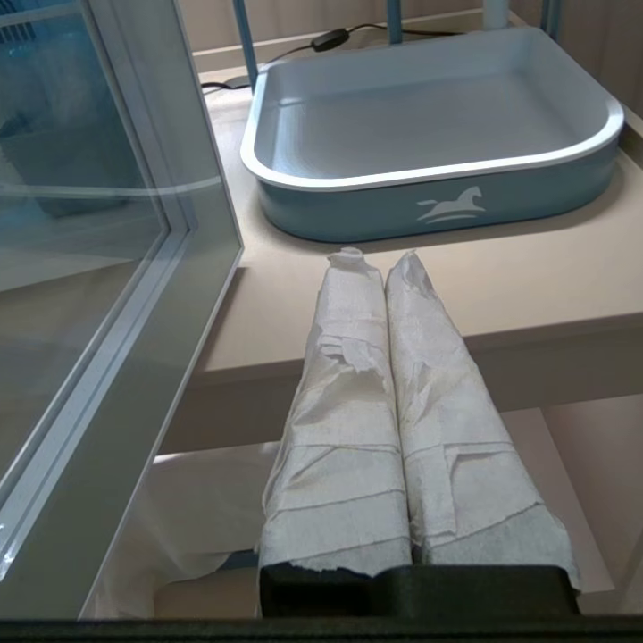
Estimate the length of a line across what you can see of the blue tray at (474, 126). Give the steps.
True size ≈ 33.9 cm
Opposite edges: (241, 159), (619, 107)
Size in pixels = √((619 - 241)² + (159 - 107)²) = 382 px
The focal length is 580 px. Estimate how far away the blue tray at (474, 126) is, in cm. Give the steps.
Depth = focal length × true size / size in pixels = 580 × 33.9 / 382 = 51.5 cm
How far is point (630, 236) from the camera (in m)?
0.464
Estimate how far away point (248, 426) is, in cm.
45.7
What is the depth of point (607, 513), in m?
0.726
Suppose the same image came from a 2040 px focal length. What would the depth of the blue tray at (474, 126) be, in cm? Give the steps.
Depth = focal length × true size / size in pixels = 2040 × 33.9 / 382 = 181.0 cm
